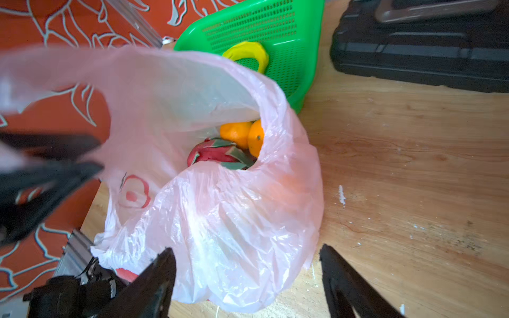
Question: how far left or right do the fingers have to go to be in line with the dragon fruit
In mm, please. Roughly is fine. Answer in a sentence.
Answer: Lining my fingers up with the dragon fruit takes a sideways move of 61 millimeters left.

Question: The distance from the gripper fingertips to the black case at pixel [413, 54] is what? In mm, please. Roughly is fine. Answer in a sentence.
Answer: The gap from the gripper tips to the black case is around 324 millimeters.

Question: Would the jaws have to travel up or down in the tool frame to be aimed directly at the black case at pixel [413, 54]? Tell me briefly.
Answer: The gripper should go up.

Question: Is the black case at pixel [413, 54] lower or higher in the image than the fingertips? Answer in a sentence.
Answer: The black case at pixel [413, 54] is higher in the image.

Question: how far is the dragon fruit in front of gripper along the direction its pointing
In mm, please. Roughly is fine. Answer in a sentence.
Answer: The along-axis distance from the fingertips to the dragon fruit works out to 229 millimeters.

